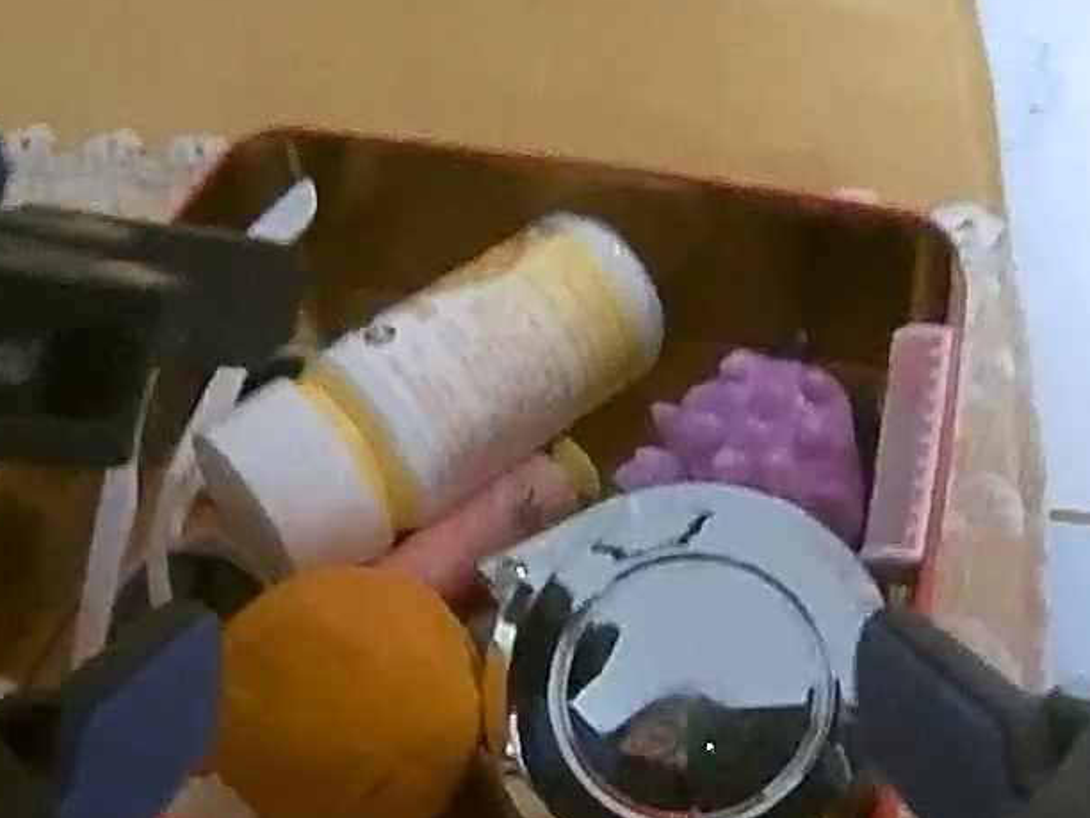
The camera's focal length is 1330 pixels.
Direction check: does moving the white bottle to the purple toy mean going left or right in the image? Right
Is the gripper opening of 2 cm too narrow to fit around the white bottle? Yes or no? Yes
